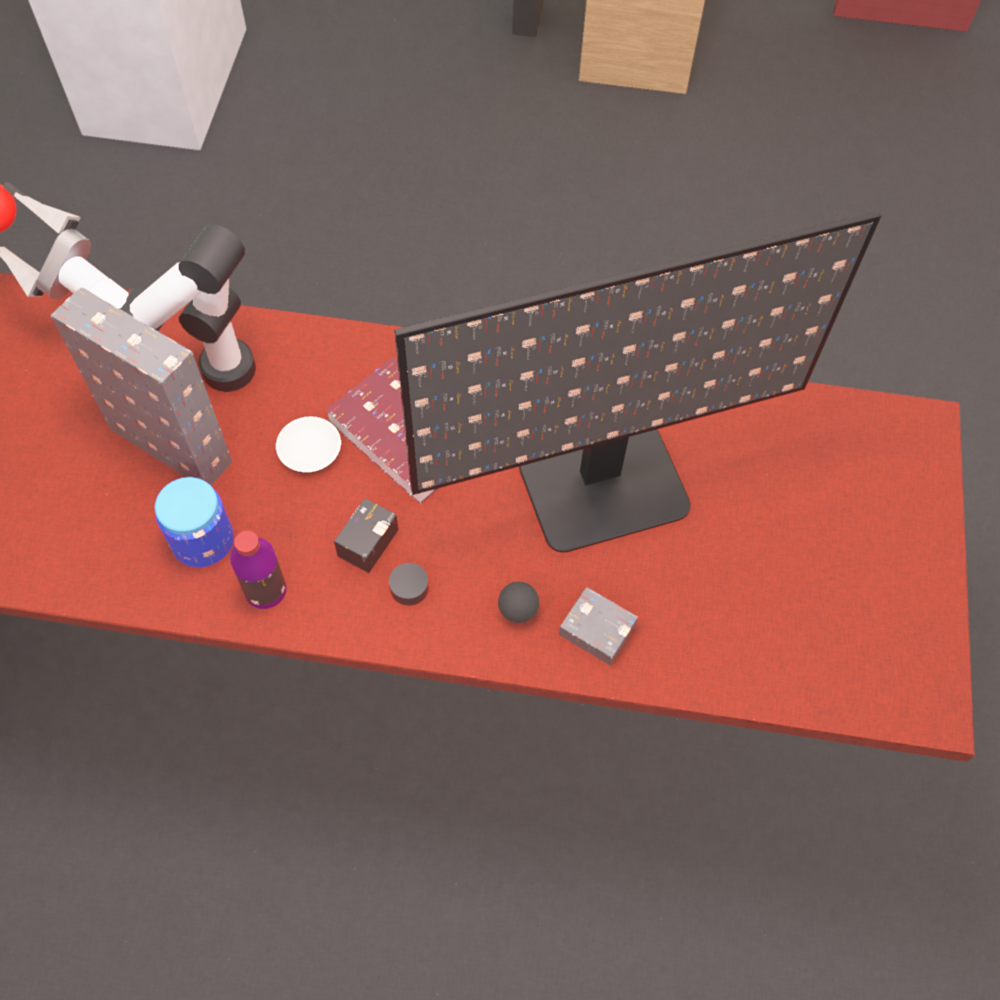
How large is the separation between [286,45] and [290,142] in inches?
14.60

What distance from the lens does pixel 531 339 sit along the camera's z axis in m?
1.30

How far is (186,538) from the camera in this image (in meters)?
1.54

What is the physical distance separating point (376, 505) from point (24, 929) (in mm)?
1149

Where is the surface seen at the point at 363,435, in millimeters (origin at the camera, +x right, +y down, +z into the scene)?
(-200, -94, 1695)

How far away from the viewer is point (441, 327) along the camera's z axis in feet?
4.05

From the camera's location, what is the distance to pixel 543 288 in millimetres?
2832

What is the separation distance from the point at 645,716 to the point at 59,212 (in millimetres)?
1419

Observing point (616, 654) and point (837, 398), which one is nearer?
point (616, 654)

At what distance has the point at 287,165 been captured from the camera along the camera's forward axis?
3.01m

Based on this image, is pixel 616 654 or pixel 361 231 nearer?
pixel 616 654

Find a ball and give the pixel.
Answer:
[518,602]

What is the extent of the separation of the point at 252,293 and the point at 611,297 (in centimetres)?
171.3

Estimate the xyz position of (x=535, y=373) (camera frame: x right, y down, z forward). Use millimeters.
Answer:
(42, -149, 1367)

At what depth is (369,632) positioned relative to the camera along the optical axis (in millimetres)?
1582

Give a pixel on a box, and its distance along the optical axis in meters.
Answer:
[144, 385], 1.484 meters

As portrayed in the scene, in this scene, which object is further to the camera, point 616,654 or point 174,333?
point 174,333

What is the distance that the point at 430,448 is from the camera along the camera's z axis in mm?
1439

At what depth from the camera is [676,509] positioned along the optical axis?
166.9cm
